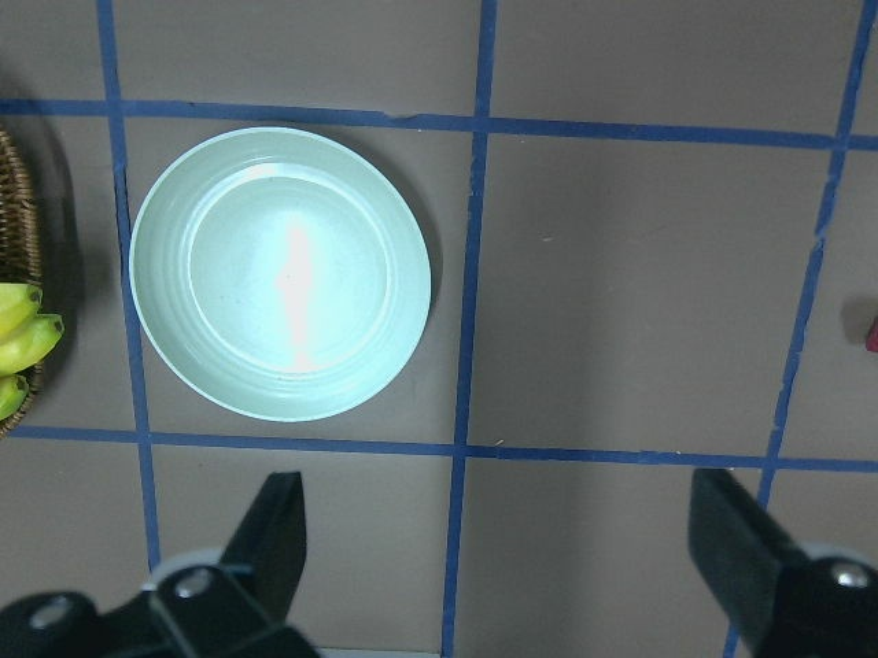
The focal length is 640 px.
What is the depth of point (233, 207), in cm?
42.9
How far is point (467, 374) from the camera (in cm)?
47.2
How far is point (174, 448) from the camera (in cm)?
48.9
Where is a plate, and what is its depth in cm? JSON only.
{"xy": [279, 270], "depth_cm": 44.3}
